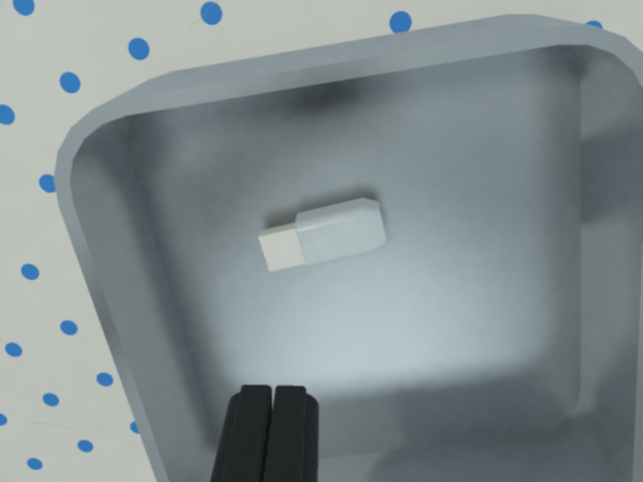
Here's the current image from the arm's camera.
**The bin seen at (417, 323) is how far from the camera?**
The estimated depth of the bin seen at (417, 323) from the camera is 28.2 centimeters.

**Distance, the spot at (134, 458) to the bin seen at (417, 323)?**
The direct distance between the spot at (134, 458) and the bin seen at (417, 323) works out to 16.9 centimeters.

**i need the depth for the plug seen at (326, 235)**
From the lens, the plug seen at (326, 235) is about 24.8 centimeters away.

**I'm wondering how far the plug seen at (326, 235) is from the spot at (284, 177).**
The estimated distance from the plug seen at (326, 235) to the spot at (284, 177) is 3.1 centimeters.

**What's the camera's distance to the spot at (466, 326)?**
The camera is separated from the spot at (466, 326) by 28.2 centimeters.

